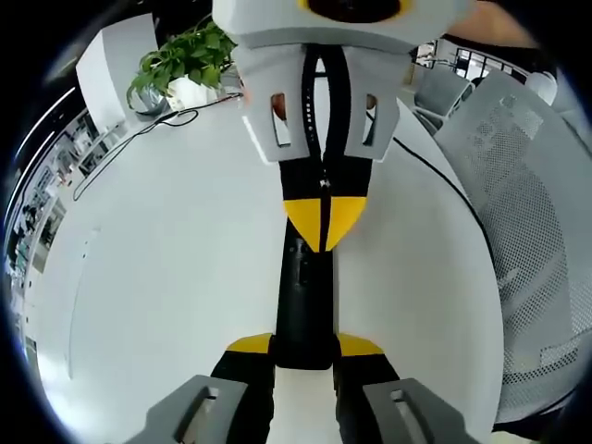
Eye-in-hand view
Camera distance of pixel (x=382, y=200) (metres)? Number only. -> 0.189
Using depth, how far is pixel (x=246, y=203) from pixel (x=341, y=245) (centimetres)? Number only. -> 10.6
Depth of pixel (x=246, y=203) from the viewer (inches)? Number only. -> 7.7
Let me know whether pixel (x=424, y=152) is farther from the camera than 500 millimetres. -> no
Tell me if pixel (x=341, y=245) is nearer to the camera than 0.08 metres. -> no
